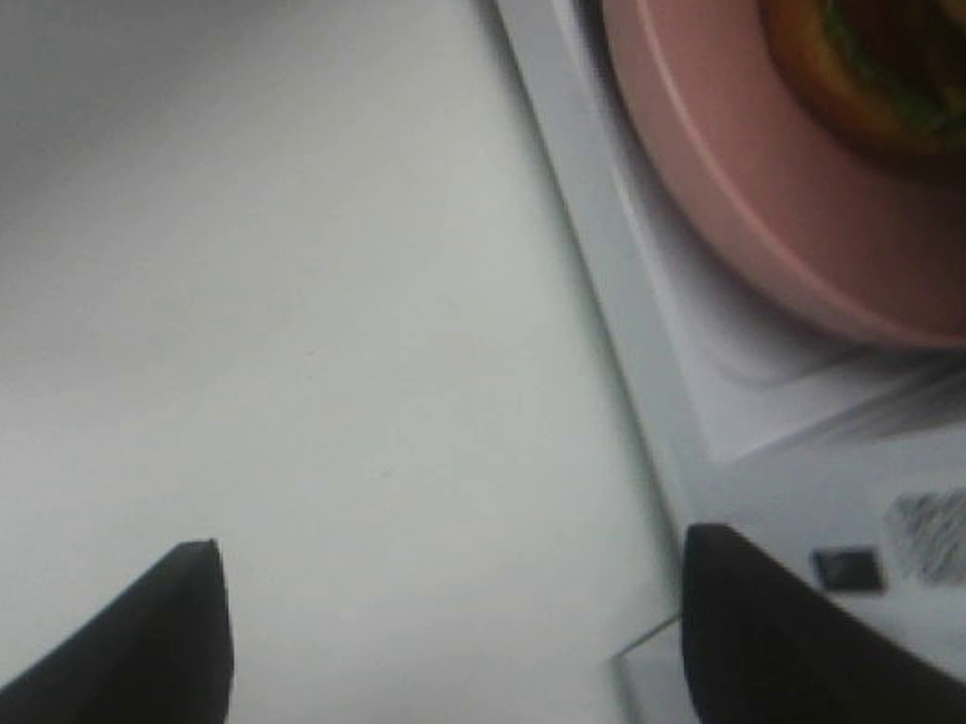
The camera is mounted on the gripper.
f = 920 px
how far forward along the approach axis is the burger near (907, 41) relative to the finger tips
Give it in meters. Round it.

The along-axis distance from the fingertips to the burger near (907, 41) works out to 0.20 m.

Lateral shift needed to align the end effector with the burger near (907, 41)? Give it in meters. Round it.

The TCP must translate sideways to align with the burger near (907, 41), by 0.15 m to the right.

